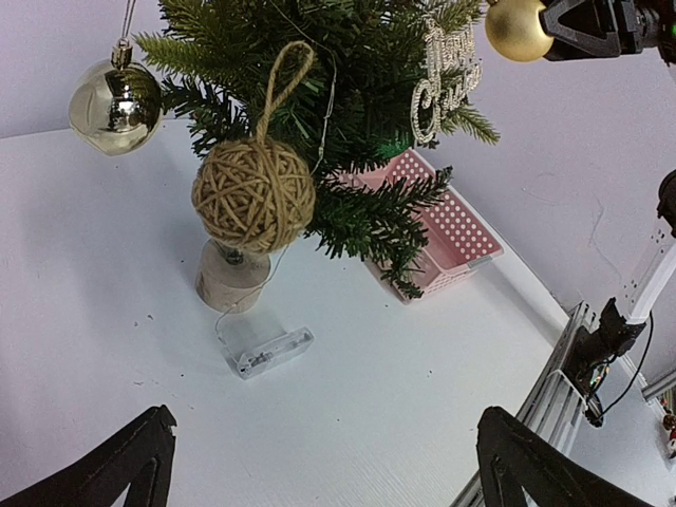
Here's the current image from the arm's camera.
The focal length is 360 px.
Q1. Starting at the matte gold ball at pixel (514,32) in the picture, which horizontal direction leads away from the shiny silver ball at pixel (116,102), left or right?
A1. Right.

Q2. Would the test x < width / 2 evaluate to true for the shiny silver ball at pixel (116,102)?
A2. Yes.

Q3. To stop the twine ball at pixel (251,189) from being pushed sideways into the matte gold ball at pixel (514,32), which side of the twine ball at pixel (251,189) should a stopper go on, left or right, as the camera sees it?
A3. Right.

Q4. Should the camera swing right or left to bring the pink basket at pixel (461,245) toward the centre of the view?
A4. Right.

